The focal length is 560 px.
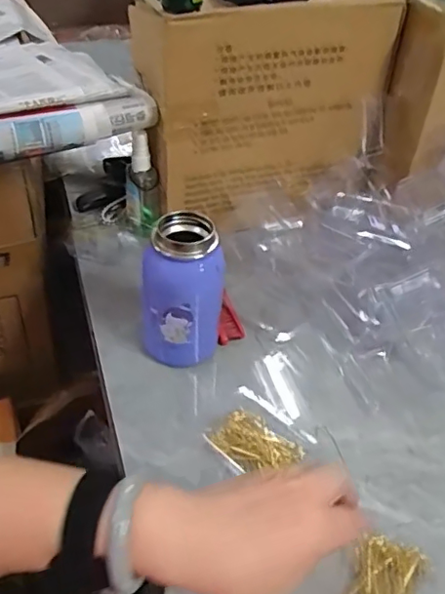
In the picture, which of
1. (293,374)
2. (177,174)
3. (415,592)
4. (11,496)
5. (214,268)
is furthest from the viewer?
(177,174)

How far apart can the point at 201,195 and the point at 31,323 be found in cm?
32.5

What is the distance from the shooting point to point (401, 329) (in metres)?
0.592

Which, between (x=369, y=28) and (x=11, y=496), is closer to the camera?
(x=11, y=496)

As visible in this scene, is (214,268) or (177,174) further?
(177,174)

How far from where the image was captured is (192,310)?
0.506 meters

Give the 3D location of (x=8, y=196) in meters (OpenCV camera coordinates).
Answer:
(-0.272, -0.128, 0.693)

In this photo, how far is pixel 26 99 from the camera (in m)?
0.591

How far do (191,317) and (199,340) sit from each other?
0.034m

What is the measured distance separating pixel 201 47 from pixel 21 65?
11.38 inches

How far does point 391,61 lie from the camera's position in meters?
0.676

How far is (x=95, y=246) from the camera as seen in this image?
0.719 meters

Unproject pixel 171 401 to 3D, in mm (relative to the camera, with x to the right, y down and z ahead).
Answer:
(-48, 96, 520)

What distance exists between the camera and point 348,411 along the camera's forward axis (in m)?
0.531

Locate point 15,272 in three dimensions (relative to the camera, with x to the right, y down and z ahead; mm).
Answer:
(-286, -34, 757)

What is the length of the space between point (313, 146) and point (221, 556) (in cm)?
53.7

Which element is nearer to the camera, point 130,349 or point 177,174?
point 130,349

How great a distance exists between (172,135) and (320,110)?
18.7cm

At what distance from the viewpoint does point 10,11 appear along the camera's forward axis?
99.9 centimetres

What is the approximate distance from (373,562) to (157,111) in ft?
1.640

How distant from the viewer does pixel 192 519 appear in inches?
12.83

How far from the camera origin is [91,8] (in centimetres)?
156.6

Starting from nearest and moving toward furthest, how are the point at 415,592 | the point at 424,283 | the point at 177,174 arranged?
the point at 415,592
the point at 424,283
the point at 177,174
